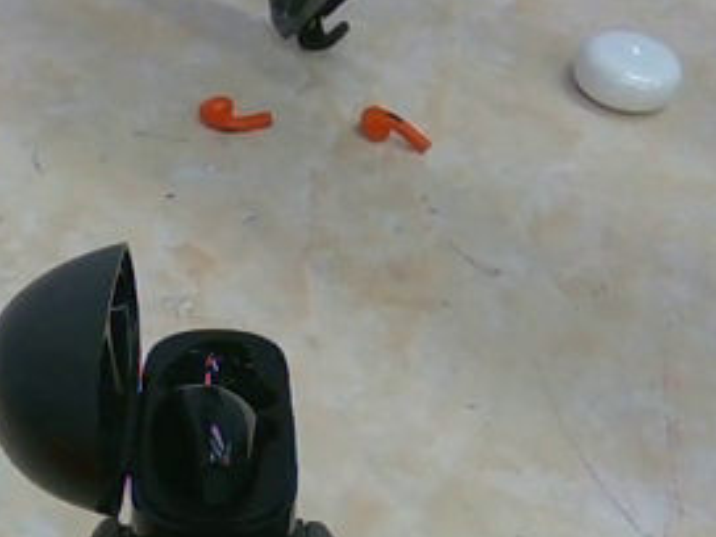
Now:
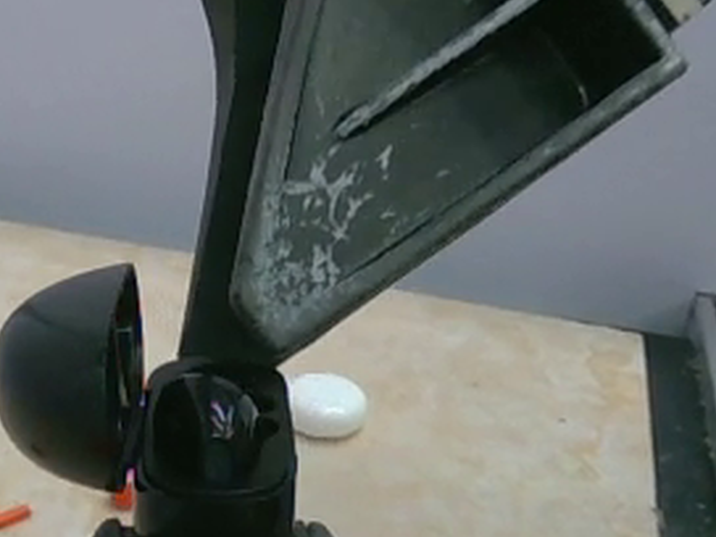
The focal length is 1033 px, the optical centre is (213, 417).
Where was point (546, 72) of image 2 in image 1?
moved
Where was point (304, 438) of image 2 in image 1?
[593, 105]
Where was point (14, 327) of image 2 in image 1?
moved
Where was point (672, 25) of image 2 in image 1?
moved
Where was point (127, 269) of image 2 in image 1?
moved
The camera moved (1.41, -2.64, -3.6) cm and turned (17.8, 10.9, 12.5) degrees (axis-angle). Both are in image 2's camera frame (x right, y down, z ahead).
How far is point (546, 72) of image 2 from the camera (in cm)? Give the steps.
In image 1: it moved, so can't triangulate
Depth by eye ≈ 17.1 cm
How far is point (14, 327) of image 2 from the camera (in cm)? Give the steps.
In image 1: it moved, so can't triangulate
Depth by eye ≈ 12.5 cm
